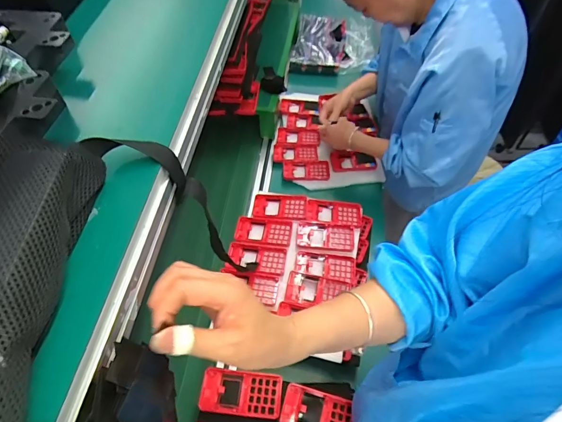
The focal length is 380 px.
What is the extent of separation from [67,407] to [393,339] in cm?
30.8

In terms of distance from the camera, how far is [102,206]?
41.7 centimetres

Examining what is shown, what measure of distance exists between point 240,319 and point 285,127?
937 millimetres

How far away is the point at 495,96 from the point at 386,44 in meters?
0.379

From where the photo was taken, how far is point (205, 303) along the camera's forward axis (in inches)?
11.95

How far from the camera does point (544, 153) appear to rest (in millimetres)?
341

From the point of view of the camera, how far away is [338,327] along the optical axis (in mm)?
368

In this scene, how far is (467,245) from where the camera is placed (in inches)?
14.91

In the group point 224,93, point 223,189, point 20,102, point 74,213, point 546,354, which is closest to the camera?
point 546,354

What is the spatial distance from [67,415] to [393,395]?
324 mm

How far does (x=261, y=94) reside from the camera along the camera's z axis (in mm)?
1089

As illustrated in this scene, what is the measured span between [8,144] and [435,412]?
17.14 inches

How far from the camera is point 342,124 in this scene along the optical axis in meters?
1.005

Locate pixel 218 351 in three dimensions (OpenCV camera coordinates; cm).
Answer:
(-4.9, 11.0, 29.5)

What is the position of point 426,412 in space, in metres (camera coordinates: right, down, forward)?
(0.131, 0.181, 0.341)

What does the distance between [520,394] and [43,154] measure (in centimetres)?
41.0

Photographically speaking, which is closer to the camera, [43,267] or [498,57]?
[43,267]

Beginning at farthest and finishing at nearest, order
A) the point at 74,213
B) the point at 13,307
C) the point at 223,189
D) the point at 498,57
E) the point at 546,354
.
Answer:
the point at 223,189 → the point at 498,57 → the point at 74,213 → the point at 13,307 → the point at 546,354

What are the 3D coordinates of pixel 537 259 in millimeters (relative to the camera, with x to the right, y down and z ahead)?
(178, 34, 261)

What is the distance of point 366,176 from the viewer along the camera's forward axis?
104.1 centimetres

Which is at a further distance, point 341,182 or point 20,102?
point 341,182

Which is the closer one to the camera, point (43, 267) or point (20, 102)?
point (43, 267)

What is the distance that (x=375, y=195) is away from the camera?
1.058 metres
